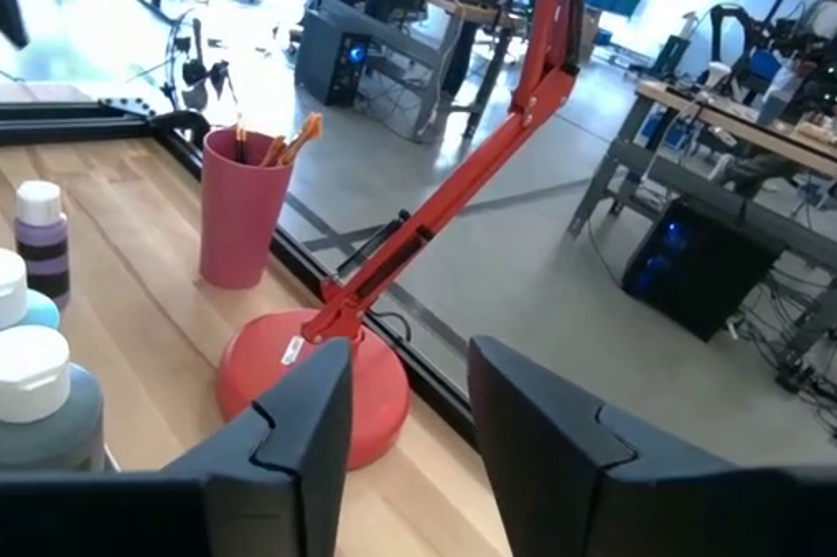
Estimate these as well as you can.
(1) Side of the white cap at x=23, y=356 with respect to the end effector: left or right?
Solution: left
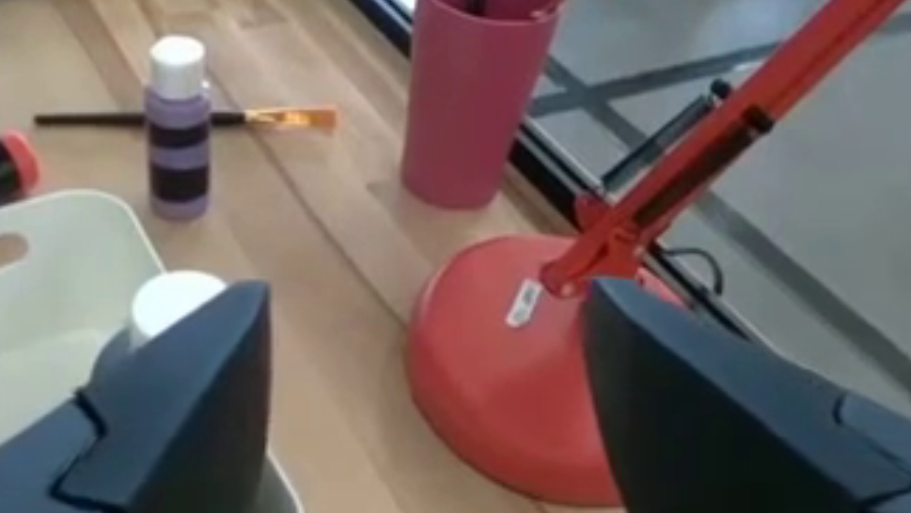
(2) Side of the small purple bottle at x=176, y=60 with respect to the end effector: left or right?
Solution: left
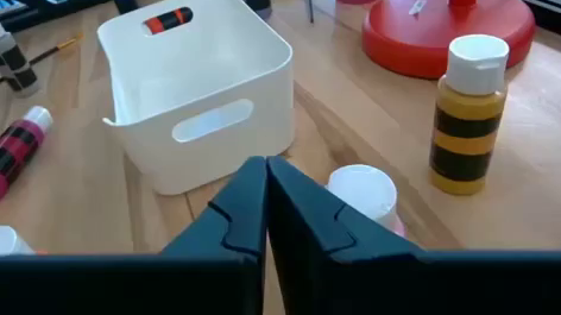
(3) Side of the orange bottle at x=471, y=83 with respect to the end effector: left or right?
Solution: right
